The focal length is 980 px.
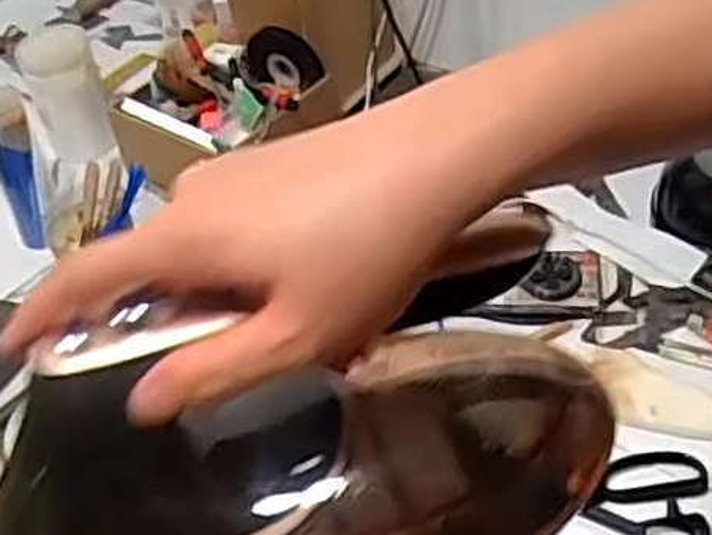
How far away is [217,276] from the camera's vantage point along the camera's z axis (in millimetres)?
295

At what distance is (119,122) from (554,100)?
891mm

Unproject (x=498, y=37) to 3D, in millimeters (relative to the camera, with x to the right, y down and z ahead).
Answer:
(187, -304, 1276)

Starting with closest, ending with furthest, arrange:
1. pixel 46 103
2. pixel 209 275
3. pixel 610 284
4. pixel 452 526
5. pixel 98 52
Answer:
pixel 209 275
pixel 452 526
pixel 610 284
pixel 46 103
pixel 98 52

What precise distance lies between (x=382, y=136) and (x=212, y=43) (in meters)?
0.918

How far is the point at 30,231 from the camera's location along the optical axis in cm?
109.5

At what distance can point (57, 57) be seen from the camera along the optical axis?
45.06 inches

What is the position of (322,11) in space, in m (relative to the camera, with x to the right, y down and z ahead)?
(-0.039, -0.301, 1.133)

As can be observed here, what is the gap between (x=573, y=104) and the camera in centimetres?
29.6

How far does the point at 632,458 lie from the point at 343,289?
0.596 meters

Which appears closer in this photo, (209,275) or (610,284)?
(209,275)

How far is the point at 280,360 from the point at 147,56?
1199 mm

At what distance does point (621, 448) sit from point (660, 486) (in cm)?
4.2

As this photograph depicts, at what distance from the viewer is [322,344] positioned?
287mm

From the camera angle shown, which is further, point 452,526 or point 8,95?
point 8,95

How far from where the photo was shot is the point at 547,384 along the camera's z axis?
1.275ft

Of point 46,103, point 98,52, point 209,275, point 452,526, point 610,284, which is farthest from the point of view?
point 98,52

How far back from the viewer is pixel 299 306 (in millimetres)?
286

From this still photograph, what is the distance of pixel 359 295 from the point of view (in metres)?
0.286

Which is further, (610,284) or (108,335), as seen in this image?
(610,284)

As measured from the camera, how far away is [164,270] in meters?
0.296

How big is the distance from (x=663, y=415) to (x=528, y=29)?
2.021ft

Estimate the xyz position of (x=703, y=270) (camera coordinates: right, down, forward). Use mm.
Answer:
(334, 2, 948)
